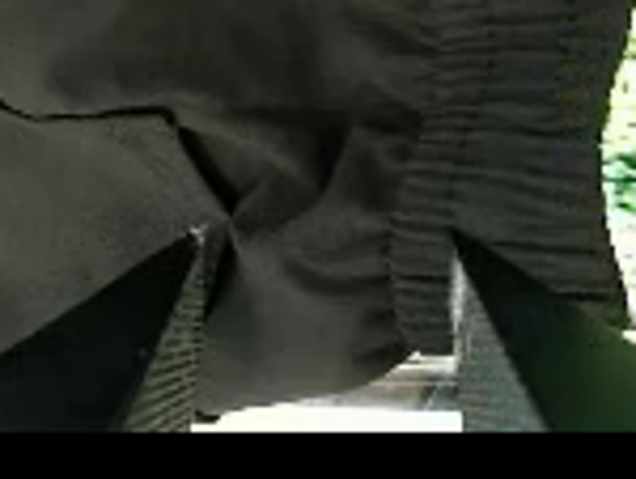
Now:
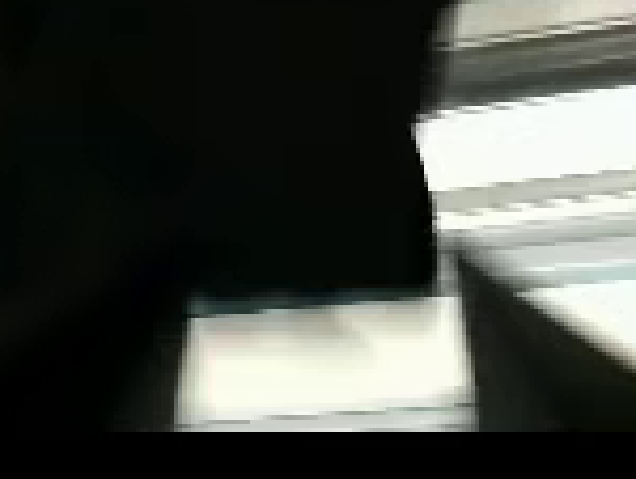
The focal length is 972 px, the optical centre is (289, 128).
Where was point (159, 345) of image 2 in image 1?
on the gripper
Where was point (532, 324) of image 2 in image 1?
on the gripper
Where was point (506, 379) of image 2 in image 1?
on the gripper
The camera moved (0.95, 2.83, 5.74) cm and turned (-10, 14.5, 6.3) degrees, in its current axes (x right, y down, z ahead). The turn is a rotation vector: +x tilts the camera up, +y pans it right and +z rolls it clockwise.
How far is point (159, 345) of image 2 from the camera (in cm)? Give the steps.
In image 1: it moves with the camera, so can't triangulate
Depth ≈ 13.8 cm
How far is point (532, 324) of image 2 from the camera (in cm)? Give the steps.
In image 1: it moves with the camera, so can't triangulate
Depth ≈ 12.8 cm
